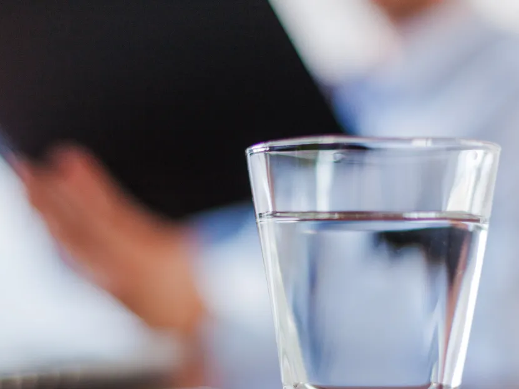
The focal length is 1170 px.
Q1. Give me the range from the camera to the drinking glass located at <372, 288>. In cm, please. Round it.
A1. 34 centimetres

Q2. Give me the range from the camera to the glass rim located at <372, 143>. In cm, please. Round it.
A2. 34 centimetres

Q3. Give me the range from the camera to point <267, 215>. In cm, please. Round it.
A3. 35 centimetres

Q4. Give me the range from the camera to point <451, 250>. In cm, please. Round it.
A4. 35 centimetres

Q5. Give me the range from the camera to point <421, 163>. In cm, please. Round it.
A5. 34 centimetres

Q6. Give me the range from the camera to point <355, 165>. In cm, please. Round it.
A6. 34 centimetres

